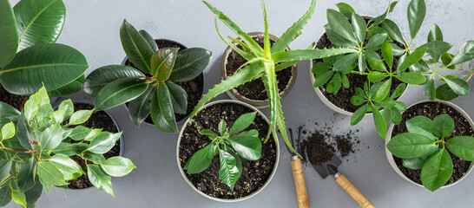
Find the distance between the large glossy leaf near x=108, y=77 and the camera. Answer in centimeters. 66.1 cm
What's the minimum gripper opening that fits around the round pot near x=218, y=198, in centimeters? 16.4 cm
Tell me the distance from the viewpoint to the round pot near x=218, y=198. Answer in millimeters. 749 mm
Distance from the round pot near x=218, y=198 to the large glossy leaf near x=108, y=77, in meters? 0.262 m
